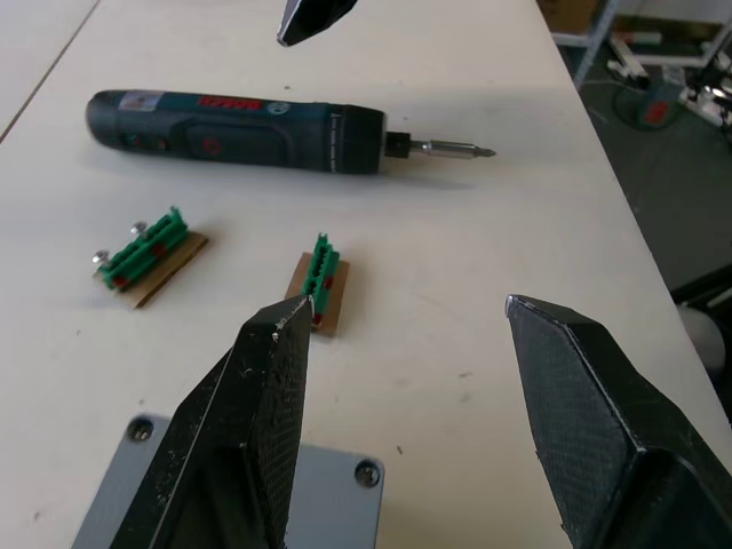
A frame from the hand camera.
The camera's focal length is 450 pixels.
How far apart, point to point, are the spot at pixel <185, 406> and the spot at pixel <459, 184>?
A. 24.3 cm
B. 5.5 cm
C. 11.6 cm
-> A
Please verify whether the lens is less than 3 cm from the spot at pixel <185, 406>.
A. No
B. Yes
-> A
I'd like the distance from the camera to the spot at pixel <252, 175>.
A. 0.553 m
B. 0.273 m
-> B
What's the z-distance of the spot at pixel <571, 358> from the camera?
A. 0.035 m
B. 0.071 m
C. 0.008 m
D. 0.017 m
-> B
